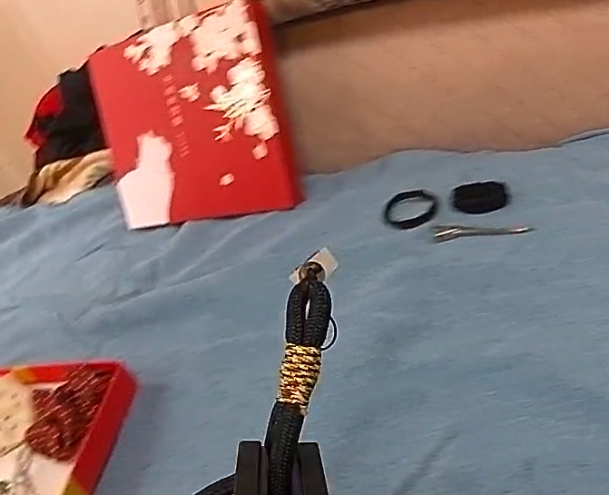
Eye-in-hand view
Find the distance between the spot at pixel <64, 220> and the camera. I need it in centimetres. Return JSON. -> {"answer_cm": 75.8}
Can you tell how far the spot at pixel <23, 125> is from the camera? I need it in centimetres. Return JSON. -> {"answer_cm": 122.2}
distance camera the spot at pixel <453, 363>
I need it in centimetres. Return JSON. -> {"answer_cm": 35.4}
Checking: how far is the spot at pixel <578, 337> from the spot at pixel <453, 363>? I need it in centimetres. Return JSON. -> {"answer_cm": 8.7}
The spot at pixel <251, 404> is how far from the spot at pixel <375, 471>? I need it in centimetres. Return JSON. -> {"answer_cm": 11.2}
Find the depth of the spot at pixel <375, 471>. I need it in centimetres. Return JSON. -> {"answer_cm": 31.2}
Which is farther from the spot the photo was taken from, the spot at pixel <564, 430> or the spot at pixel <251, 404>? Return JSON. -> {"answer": "spot at pixel <251, 404>"}
